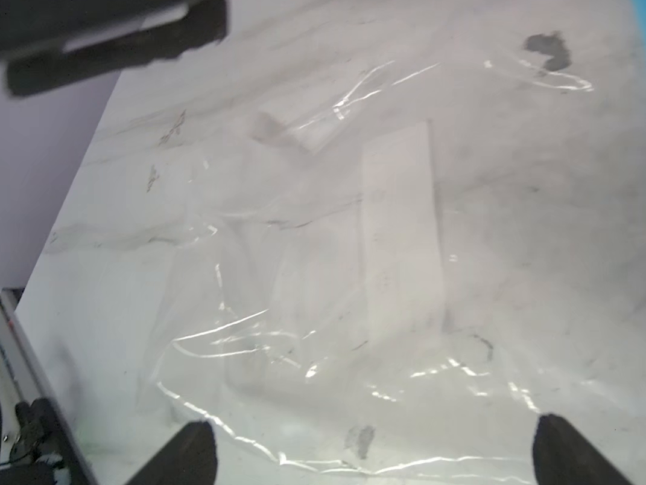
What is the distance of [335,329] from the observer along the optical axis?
280mm

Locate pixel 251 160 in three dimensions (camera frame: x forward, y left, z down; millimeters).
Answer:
(364, 61, -69)

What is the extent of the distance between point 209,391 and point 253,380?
0.05m

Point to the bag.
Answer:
(330, 264)

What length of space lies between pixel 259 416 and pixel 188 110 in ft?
0.98

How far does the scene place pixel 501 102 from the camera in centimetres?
23.4

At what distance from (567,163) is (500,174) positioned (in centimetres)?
3.6

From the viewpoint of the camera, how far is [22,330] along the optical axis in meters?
0.57

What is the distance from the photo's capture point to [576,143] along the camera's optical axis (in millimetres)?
205

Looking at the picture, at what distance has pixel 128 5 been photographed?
2.68 inches

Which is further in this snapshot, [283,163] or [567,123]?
[283,163]

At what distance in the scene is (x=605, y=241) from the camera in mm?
191

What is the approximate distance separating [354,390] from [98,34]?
0.23m

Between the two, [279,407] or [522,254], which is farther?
[279,407]

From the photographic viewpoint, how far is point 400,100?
27.9 centimetres

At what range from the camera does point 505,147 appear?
9.00 inches

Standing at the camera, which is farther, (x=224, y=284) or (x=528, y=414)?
(x=224, y=284)

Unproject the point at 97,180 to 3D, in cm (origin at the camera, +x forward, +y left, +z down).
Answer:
(53.2, 27.3, -7.5)
